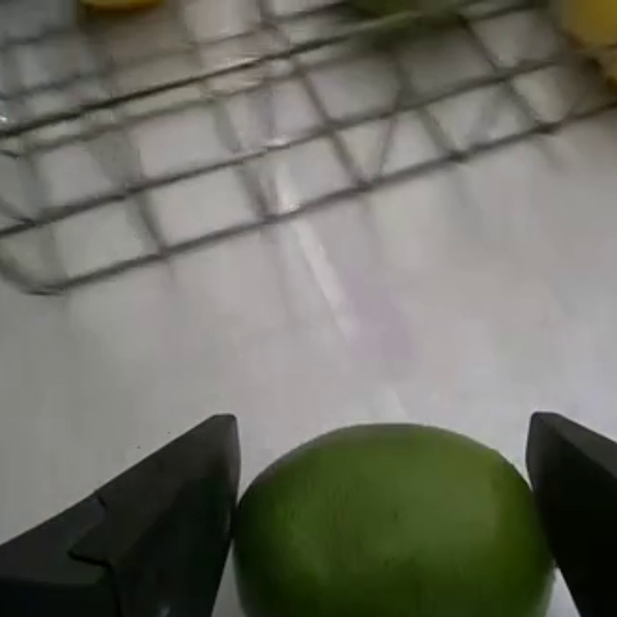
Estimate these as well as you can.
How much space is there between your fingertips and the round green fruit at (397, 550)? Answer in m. 0.025 m
